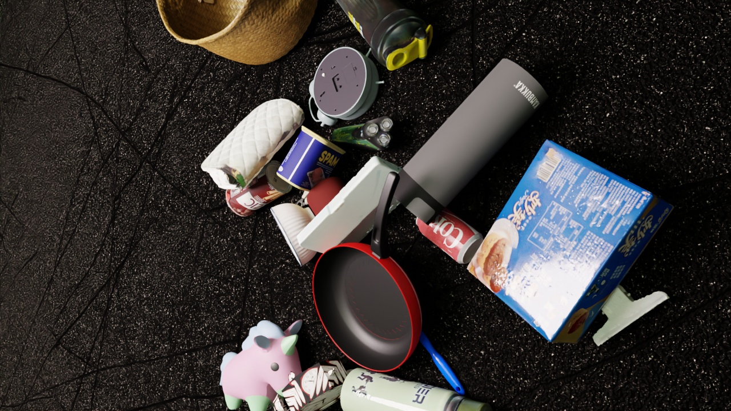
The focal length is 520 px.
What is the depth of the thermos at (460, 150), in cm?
73.0
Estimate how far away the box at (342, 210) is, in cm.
82.7
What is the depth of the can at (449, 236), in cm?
77.9
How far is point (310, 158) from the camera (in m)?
0.879
